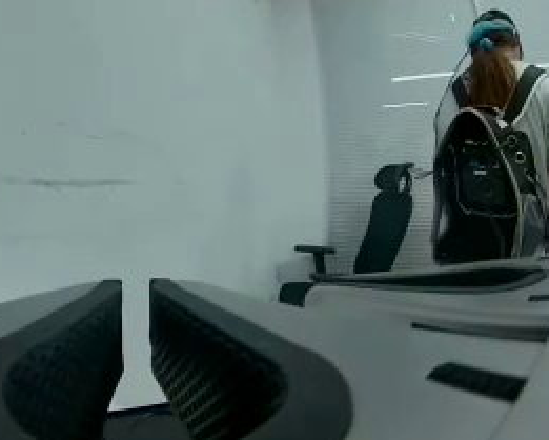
- The spot at [354, 114] is how far from the camera?
A. 0.58 m B. 1.11 m C. 2.13 m D. 4.08 m
- C. 2.13 m
- If I'm looking through this camera, how far away is the spot at [287, 217]?
A. 5.07 m B. 3.40 m C. 1.53 m D. 2.28 m
- D. 2.28 m
- what depth is the spot at [261, 201] at
A. 1.80 m B. 5.30 m C. 3.09 m
- A. 1.80 m
